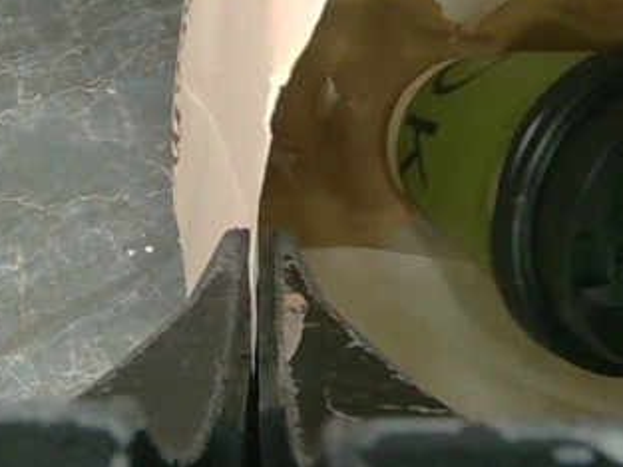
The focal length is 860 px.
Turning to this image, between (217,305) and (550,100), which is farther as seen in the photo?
(550,100)

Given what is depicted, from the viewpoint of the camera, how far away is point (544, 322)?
213mm

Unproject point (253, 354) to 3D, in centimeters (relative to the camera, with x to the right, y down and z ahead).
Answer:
(-0.7, 1.3, 9.8)

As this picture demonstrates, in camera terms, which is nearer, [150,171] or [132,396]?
[132,396]

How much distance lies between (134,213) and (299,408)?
0.929 ft

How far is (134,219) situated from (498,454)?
32.7cm

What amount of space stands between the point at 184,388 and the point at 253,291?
1.33 inches

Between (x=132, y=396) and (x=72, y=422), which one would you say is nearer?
(x=72, y=422)

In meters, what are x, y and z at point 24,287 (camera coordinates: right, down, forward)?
(-0.112, 0.021, 0.335)

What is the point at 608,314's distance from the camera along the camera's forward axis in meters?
0.212

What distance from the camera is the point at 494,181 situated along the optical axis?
0.704 feet

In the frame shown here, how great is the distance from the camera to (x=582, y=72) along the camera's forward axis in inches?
8.19

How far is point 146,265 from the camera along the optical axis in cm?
34.7

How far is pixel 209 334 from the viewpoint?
9.9 centimetres

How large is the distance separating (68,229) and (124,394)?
0.896 ft

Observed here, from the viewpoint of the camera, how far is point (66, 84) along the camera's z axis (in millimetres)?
361

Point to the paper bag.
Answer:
(225, 92)

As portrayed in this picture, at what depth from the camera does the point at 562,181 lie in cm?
20.5
